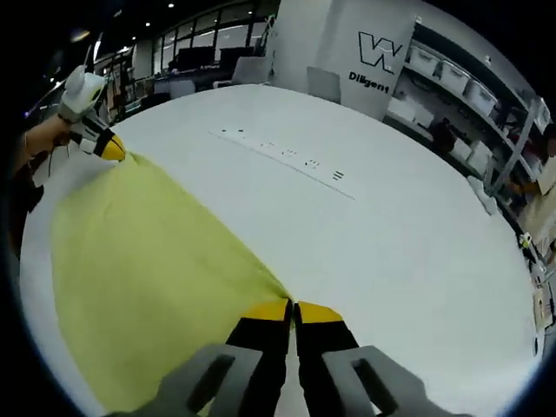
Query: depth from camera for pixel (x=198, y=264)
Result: It's about 13.4 cm away.
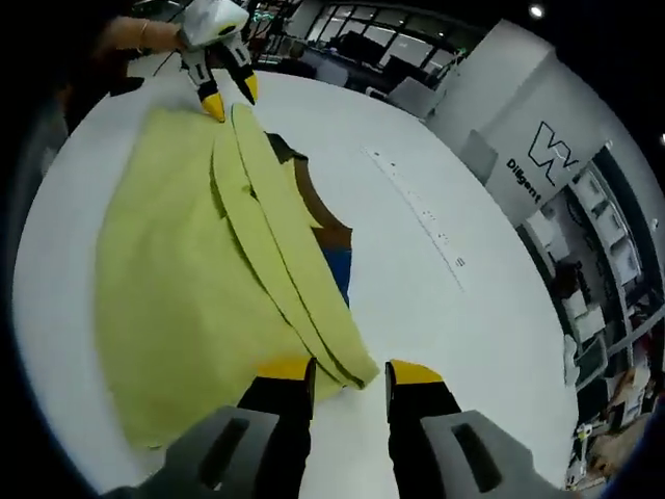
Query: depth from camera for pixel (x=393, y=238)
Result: It's about 24.0 cm away.
